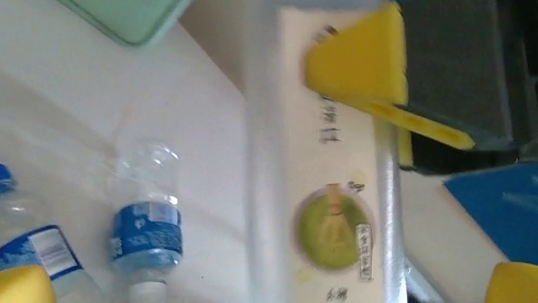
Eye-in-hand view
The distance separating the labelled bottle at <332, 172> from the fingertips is 6.7 cm.
